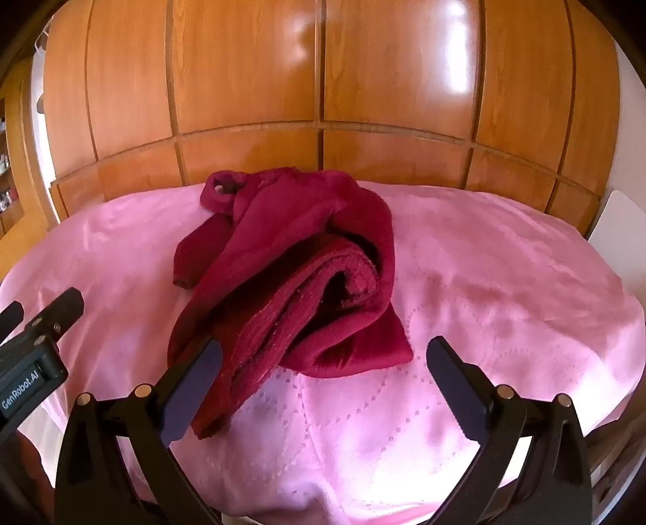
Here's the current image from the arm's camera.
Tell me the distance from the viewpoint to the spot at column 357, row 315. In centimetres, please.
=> Estimated at 21.1 cm.
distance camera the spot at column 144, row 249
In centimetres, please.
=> Looks like 39.4 cm.
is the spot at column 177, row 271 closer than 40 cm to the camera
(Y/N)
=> Y
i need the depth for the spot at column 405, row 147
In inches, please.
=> Close to 22.1 in.
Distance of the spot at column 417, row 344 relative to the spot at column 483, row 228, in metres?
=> Estimated: 0.356 m.
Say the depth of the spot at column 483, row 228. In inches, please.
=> 17.5 in from the camera.
